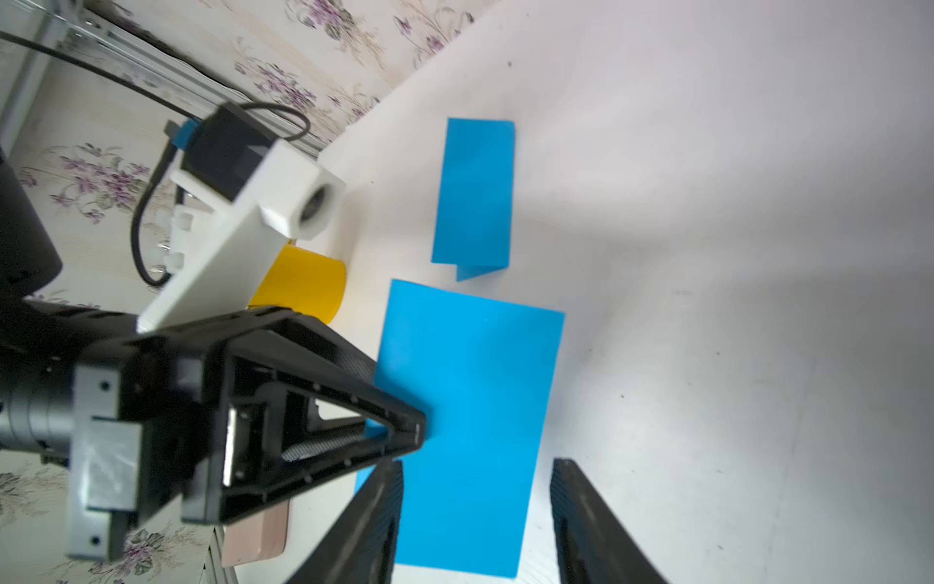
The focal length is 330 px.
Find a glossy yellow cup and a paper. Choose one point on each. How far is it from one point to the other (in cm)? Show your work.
Glossy yellow cup: pixel (303, 284), depth ≈ 41.6 cm
Paper: pixel (475, 199), depth ≈ 26.3 cm
Offset in the image plane ≈ 22.5 cm
Depth offset = 41.6 - 26.3 = 15.3 cm
Distance = √(offset in the image plane² + depth offset²) = √(22.5² + 15.3²) = 27.2 cm
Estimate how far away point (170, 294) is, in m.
0.124
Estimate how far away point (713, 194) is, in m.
0.162
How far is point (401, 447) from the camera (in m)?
0.139
